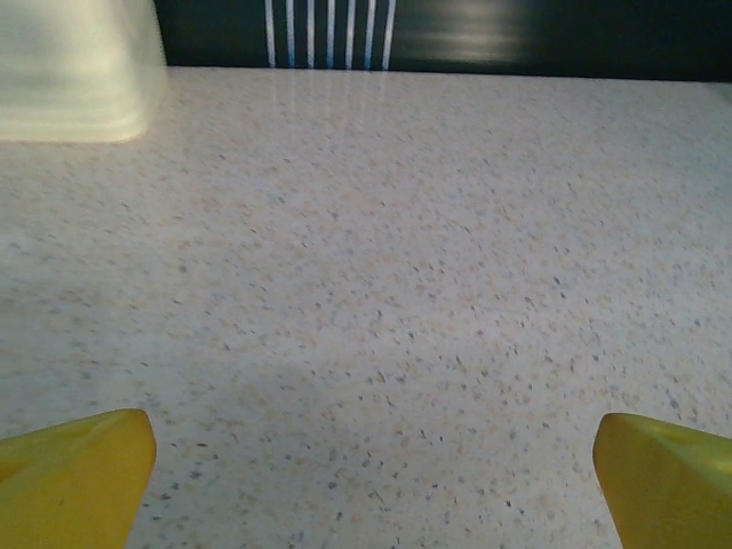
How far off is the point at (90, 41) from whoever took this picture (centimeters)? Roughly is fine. About 26 cm.
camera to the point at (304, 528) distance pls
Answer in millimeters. About 162 mm.
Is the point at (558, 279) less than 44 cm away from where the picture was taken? Yes.
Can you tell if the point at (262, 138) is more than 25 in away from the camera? No.
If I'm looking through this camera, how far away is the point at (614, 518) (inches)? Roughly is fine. About 3 in.
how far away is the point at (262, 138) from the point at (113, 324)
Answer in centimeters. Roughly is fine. About 18 cm.
